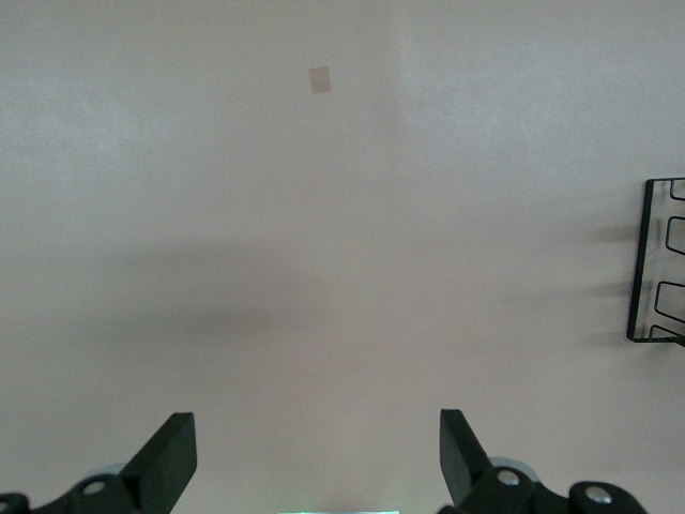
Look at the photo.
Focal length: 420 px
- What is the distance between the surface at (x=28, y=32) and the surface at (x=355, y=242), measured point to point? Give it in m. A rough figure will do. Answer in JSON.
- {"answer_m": 0.48}
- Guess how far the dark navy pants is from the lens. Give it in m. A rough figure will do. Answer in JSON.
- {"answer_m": null}
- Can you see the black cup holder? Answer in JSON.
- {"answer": true}
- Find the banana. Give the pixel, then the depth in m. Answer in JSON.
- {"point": null, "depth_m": null}
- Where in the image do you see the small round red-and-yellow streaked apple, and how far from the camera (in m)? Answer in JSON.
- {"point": null, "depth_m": null}
